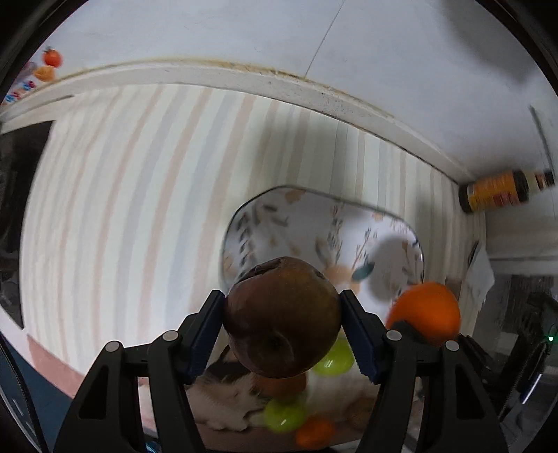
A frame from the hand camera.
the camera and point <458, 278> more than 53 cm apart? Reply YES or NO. NO
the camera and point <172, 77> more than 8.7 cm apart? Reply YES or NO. YES
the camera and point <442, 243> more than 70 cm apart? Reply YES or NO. NO
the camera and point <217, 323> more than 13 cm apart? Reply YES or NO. NO
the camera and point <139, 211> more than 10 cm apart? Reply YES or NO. YES
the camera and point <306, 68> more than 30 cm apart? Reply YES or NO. NO
